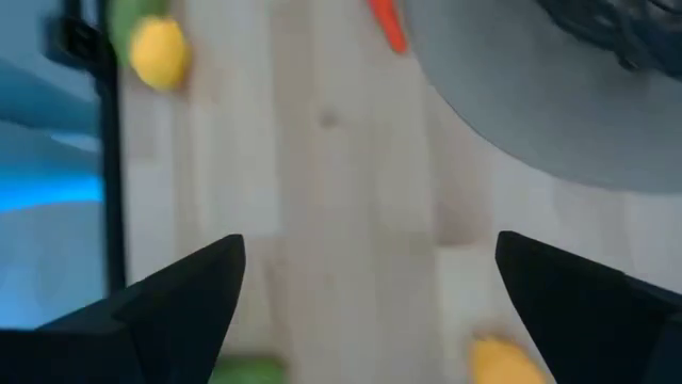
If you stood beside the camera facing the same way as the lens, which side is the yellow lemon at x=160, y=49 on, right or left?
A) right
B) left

B) left

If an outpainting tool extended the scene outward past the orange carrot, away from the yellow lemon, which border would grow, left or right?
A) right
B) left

A) right

